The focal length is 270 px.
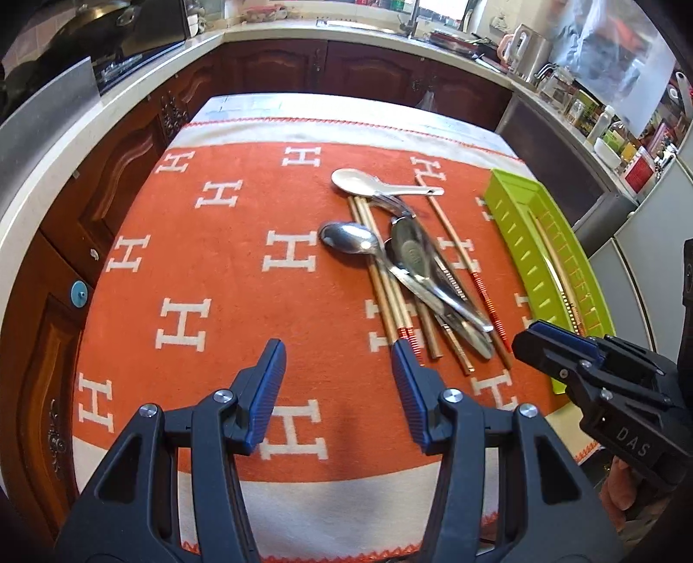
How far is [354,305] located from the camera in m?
0.219

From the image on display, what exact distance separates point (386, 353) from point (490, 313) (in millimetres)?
118

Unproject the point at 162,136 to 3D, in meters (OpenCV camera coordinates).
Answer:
(-0.386, -0.294, 0.429)

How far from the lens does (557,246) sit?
0.293m

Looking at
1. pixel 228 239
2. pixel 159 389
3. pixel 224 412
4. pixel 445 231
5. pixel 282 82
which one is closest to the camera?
pixel 224 412

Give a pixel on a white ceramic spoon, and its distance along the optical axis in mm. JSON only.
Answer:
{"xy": [372, 182], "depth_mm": 293}

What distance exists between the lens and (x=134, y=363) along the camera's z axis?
0.526 feet

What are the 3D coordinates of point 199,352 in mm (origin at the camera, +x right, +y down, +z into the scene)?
(-108, 62, 178)

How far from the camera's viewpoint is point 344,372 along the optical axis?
189mm

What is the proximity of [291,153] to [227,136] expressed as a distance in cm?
11.2

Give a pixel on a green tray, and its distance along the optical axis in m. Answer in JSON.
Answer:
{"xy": [519, 242], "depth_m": 0.262}

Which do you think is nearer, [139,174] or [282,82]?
[139,174]

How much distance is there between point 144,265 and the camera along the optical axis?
20.6 centimetres

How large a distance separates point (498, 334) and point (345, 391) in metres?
0.156

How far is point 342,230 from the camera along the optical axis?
24.4cm

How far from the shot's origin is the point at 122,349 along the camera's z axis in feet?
0.536

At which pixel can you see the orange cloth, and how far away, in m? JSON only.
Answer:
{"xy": [216, 269], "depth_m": 0.218}

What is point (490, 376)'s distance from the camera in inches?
7.82

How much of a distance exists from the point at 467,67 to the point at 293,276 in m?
1.031

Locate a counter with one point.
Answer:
(346,34)

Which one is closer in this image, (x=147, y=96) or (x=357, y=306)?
(x=357, y=306)
